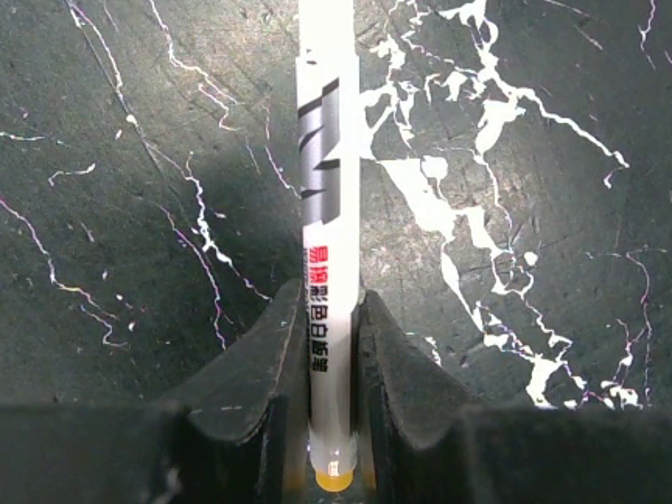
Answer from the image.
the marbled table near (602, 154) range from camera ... 7.5 inches
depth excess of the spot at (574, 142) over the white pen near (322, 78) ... 3.8 inches
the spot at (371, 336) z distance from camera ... 4.3 inches
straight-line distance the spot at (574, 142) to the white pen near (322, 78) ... 4.9 inches
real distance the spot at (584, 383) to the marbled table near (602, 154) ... 3.0 inches
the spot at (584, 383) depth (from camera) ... 8.0 inches
